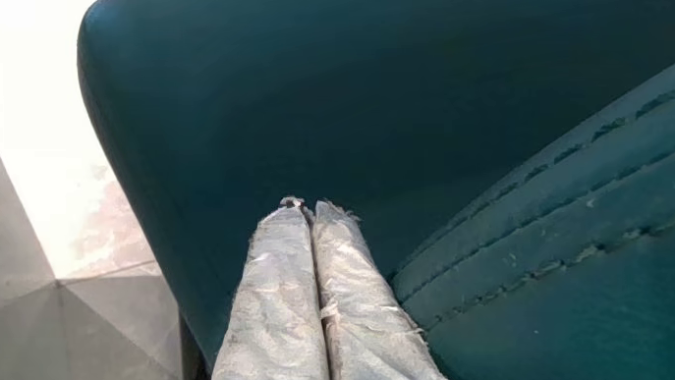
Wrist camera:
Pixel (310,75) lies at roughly 325 mm from the camera.
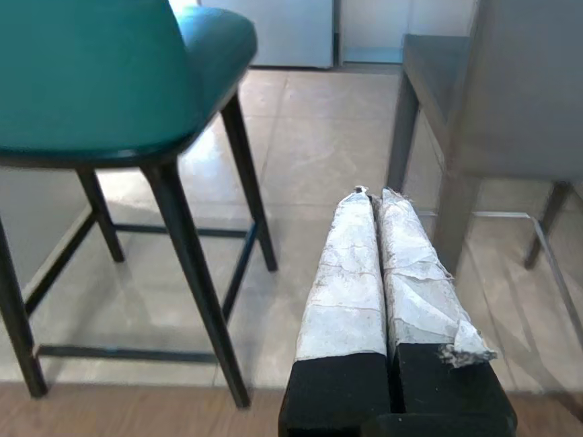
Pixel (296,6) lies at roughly 2018 mm from the camera.
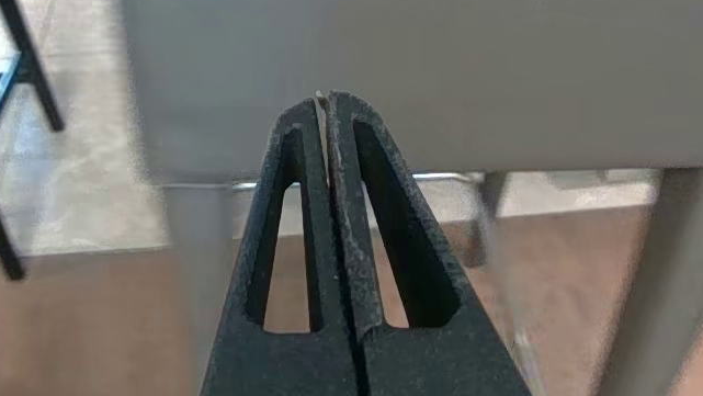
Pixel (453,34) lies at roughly 348 mm from the camera.
